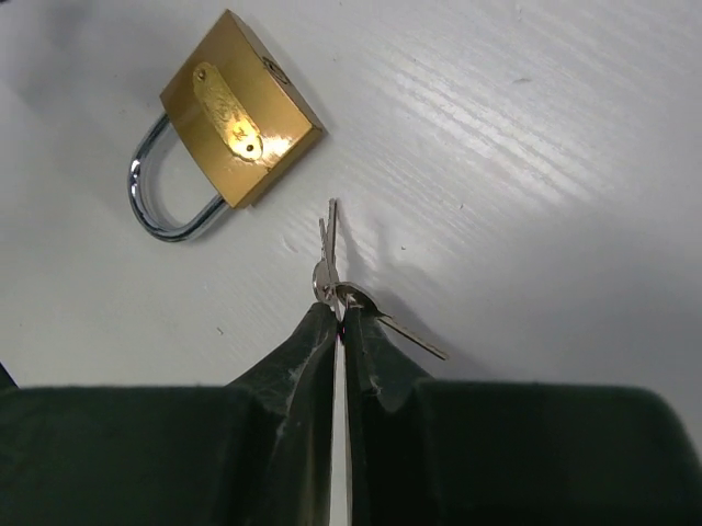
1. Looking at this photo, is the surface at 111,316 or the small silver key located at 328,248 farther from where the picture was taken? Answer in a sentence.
Comparing the surface at 111,316 with the small silver key located at 328,248, the object at greater depth is the surface at 111,316.
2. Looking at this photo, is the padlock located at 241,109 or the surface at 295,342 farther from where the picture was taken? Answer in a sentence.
Comparing the padlock located at 241,109 with the surface at 295,342, the object at greater depth is the padlock located at 241,109.
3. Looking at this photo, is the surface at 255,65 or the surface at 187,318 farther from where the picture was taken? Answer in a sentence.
Comparing the surface at 255,65 with the surface at 187,318, the object at greater depth is the surface at 187,318.
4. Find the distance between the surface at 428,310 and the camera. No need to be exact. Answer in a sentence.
The estimated depth of the surface at 428,310 from the camera is 163mm.
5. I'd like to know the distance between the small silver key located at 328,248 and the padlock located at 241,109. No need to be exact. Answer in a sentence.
From the small silver key located at 328,248 to the padlock located at 241,109 it is 65mm.
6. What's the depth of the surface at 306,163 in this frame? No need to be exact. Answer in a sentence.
Seen from the camera, the surface at 306,163 lies at a depth of 179mm.
